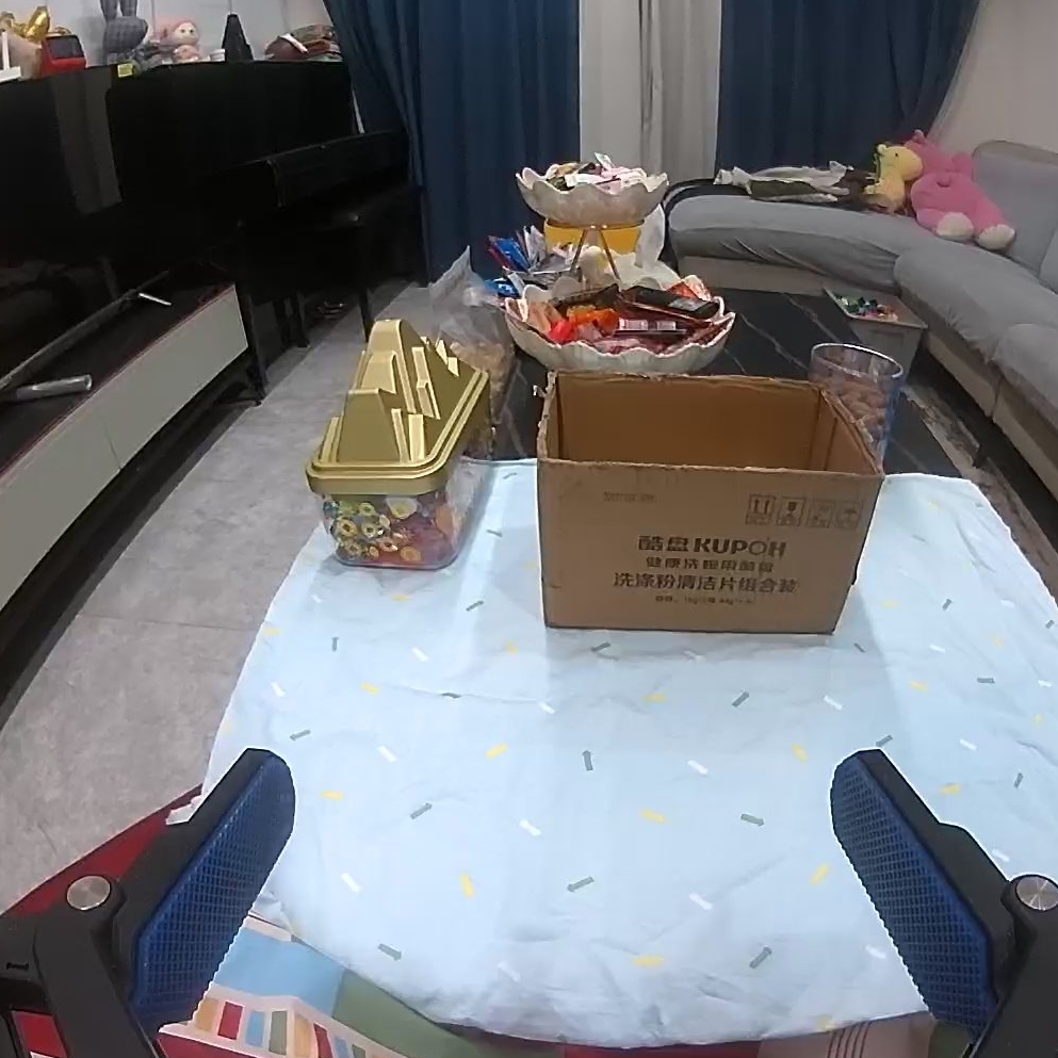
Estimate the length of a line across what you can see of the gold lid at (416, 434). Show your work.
Actual size ~ 10.4 cm
Edges: (345, 400), (459, 454)
Apparent size = sqrt((459 - 345)**2 + (454 - 400)**2) = 126 px
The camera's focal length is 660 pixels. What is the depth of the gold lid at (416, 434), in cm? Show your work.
Distance from the camera = focal length * actual size / apparent size = 660 * 10.4 / 126 = 54.5 cm
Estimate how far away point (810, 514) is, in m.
0.416
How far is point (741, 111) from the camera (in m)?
2.201
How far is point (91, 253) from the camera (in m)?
1.256
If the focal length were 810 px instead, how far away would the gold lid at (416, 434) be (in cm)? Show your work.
Distance from the camera = focal length * actual size / apparent size = 810 * 10.4 / 126 = 66.9 cm
